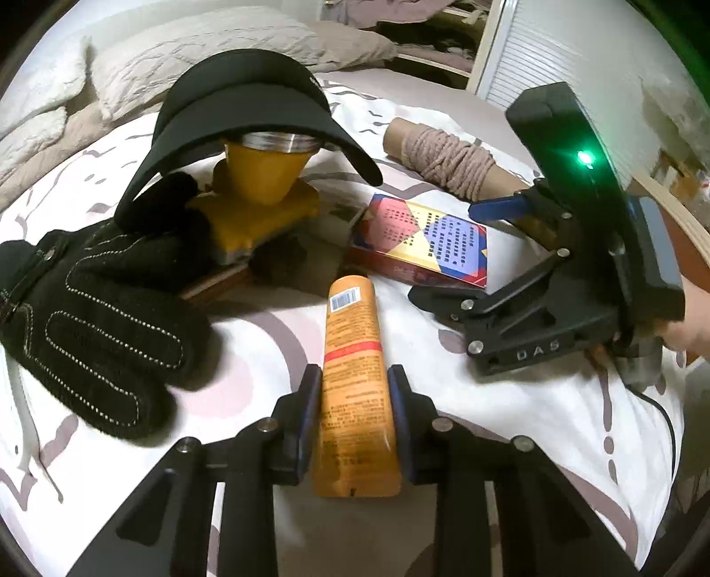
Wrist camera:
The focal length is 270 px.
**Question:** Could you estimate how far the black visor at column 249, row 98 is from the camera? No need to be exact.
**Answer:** 86 millimeters.

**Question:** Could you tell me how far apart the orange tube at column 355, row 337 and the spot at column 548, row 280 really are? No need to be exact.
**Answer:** 105 millimeters.

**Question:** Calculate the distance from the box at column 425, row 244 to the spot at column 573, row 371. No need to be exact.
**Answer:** 141 millimeters.

